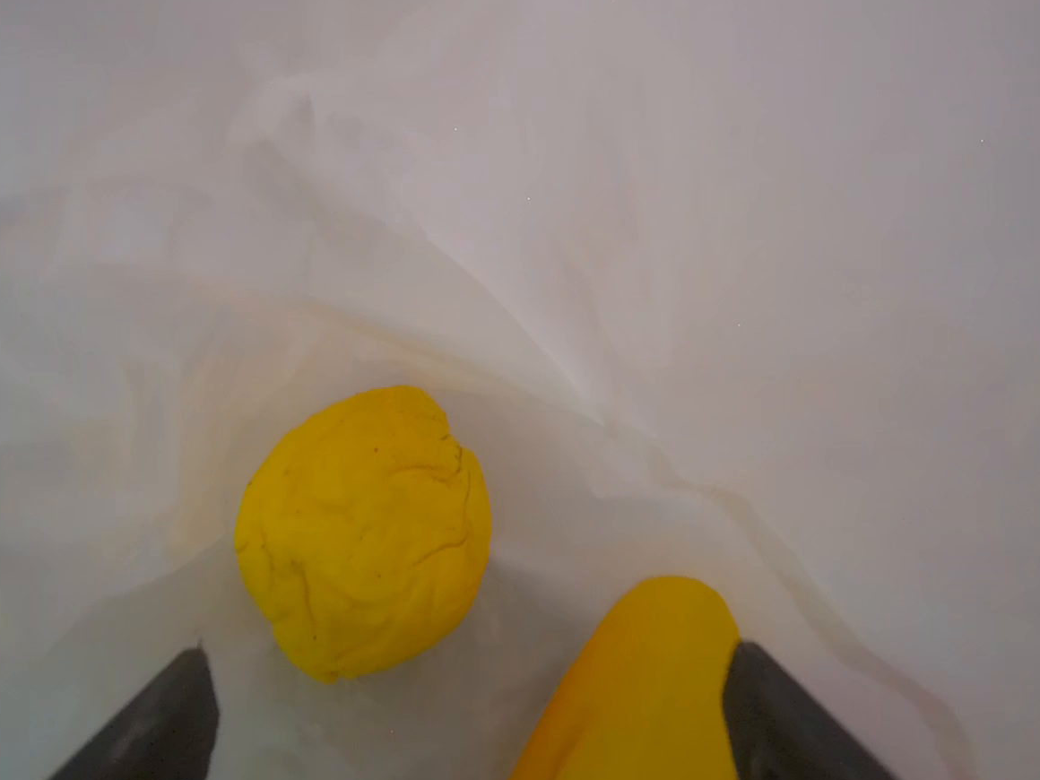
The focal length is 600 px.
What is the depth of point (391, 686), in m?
0.182
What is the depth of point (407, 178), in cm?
30.6
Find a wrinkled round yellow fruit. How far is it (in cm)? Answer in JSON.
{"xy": [361, 540], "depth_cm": 15.1}
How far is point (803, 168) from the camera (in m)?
0.333
